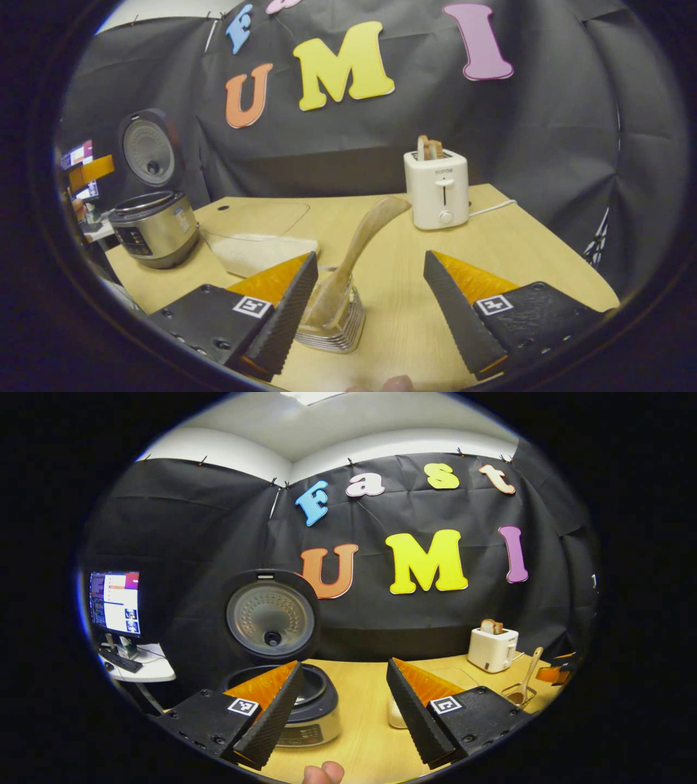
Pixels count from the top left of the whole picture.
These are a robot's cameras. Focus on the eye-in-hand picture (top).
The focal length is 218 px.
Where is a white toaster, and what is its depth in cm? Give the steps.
Position in the image: (437, 190)
Endpoints: (406, 192), (468, 186)
Size in pixels = √((468 - 406)² + (192 - 186)²) = 62 px
Actual size ≈ 13.0 cm
Distance from the camera = focal length · actual size / size in pixels = 218 · 13.0 / 62 = 45.7 cm
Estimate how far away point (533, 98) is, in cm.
46.0
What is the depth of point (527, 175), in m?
0.541
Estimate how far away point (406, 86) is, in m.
0.589
